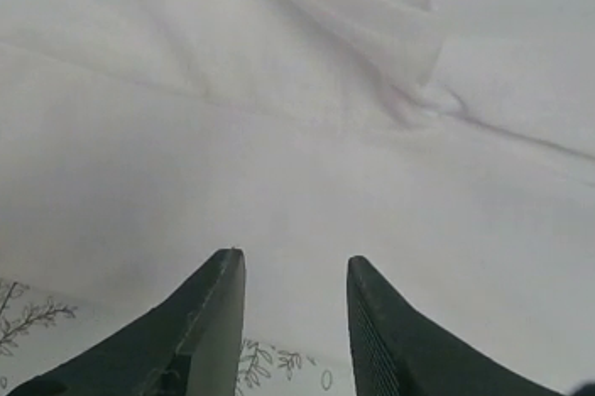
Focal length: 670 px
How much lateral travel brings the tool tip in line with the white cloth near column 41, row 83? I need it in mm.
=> Approximately 84 millimetres to the left.
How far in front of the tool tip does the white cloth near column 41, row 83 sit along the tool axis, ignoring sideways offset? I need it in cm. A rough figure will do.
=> About 8 centimetres along the axis.
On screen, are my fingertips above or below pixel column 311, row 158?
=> The fingertips appear below pixel column 311, row 158 in the image.
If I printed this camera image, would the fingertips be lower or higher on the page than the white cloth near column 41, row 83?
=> The fingertips are lower in the camera image.
